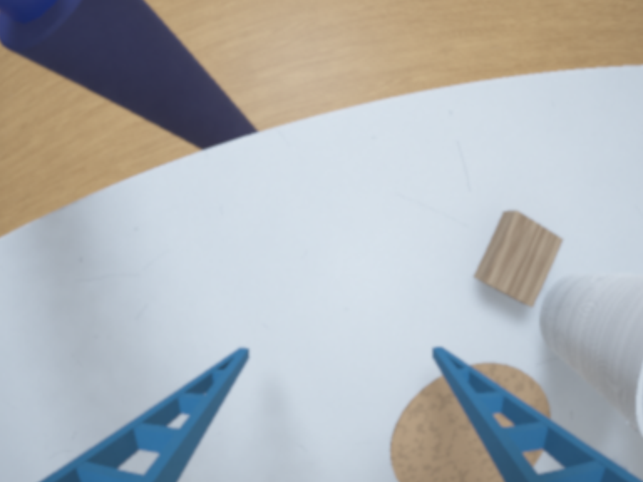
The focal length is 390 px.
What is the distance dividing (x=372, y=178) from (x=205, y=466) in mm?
188

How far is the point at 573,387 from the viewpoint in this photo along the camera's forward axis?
0.610 ft

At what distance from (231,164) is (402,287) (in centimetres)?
10.4

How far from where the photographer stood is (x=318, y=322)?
0.626ft

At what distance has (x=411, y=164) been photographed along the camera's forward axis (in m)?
0.19

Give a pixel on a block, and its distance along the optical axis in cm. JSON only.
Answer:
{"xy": [518, 256], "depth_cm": 16.9}

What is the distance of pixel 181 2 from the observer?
0.91 m

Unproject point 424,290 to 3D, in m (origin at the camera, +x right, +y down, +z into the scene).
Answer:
(0.051, 0.024, 0.188)

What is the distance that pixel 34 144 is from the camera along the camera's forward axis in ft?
3.11

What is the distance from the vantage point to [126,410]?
198mm

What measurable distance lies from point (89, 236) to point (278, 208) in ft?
0.36

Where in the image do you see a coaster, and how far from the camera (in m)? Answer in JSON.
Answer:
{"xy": [451, 447], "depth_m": 0.186}

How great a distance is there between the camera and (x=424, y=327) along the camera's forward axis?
18.9 cm

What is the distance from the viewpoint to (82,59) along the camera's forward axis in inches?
8.50

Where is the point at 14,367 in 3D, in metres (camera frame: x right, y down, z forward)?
(-0.213, 0.084, 0.202)
